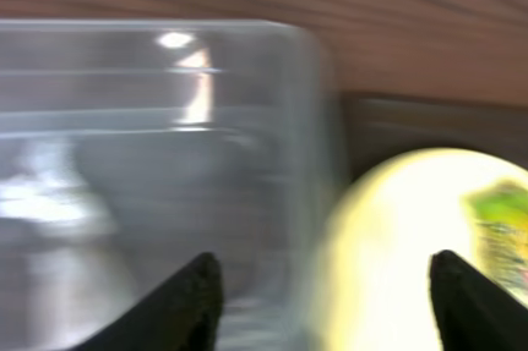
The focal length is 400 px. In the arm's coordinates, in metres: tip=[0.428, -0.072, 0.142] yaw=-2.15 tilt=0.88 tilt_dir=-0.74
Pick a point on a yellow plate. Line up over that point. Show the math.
Yellow plate: at (399, 221)
Spot straight below the gripper: (271, 289)
Gap right in the image: about 0.078 m
Gap up in the image: about 0.041 m
Image right, in the arm's axes = (cos(yaw), sin(yaw)) = (cos(-2.15), sin(-2.15)) = (-0.547, -0.837)
Image up, in the arm's axes = (-sin(yaw), cos(yaw)) = (0.837, -0.547)
Move = gap right * image right + gap up * image up = 0.078 * (-0.547, -0.837) + 0.041 * (0.837, -0.547) = (-0.008, -0.088) m
Goal = tip + move = (0.428, -0.072) + (-0.008, -0.088) = (0.420, -0.160) m
Length of the move = sqrt((-0.008)^2 + (-0.088)^2) = 0.088 m
Lined up before the move (within 0.02 m)? 0.088 >= 0.02, so no
